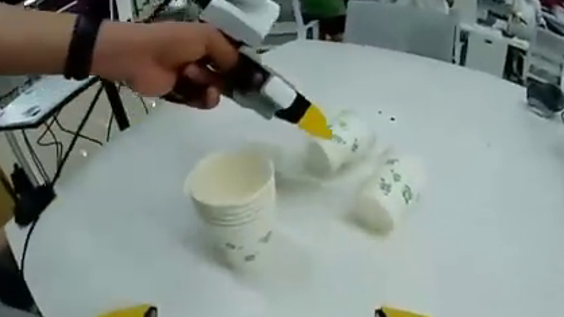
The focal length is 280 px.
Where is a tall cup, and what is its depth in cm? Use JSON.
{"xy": [230, 188], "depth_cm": 23.4}
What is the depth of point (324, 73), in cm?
73.3
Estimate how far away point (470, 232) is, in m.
0.274
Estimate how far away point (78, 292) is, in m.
0.265
